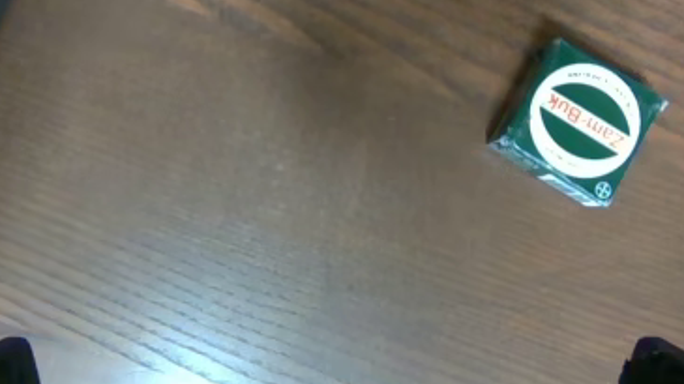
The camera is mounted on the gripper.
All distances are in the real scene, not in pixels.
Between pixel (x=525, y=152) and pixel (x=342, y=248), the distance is 10.4 cm.
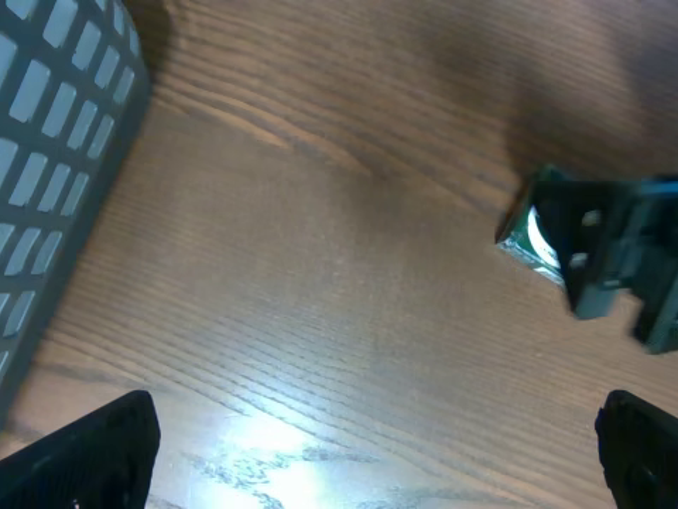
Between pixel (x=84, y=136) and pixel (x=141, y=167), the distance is 7.2 cm.
